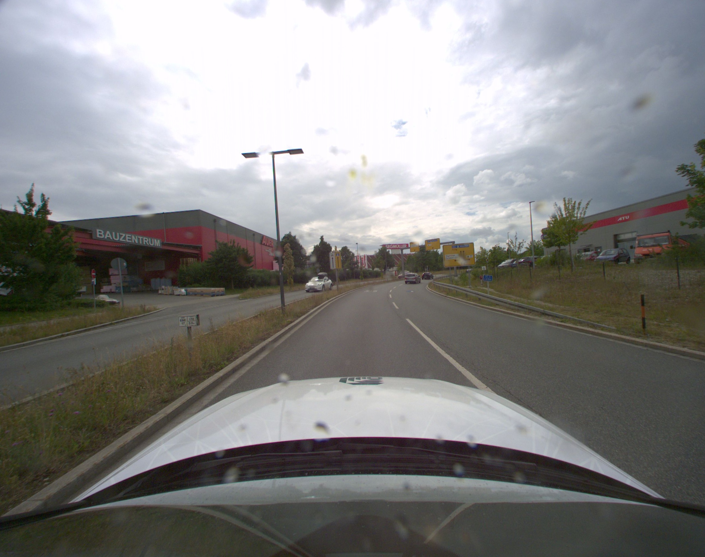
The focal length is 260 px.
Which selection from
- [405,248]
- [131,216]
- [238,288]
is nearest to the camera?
[238,288]

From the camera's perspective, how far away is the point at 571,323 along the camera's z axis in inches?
290

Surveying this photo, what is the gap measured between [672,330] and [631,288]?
669 centimetres

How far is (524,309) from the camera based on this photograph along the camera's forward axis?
10106mm

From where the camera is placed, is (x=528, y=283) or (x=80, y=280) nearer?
(x=528, y=283)

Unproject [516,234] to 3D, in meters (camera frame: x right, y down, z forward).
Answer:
(17.52, -4.57, 28.99)

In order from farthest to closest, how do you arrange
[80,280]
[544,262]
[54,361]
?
1. [544,262]
2. [80,280]
3. [54,361]

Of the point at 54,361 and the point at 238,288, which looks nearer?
the point at 54,361

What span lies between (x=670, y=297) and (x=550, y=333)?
628 cm

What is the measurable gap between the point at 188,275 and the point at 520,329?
36.1m

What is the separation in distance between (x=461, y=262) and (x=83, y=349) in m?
23.6

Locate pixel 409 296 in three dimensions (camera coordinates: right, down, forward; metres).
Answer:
(3.69, 1.38, 18.84)

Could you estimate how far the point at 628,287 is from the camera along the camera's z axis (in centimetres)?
1068

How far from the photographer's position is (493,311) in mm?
10860

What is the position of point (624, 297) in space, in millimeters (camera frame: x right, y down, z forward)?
(10052, 759, 9917)

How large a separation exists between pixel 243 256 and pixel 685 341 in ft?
113

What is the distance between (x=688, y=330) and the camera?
5.73m

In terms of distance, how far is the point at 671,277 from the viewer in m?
11.1

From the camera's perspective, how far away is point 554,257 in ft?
84.3

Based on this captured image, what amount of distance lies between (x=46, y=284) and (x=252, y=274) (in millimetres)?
22147

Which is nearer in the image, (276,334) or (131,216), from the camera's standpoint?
(276,334)

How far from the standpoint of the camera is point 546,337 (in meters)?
6.29

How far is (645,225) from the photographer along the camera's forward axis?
1290 inches
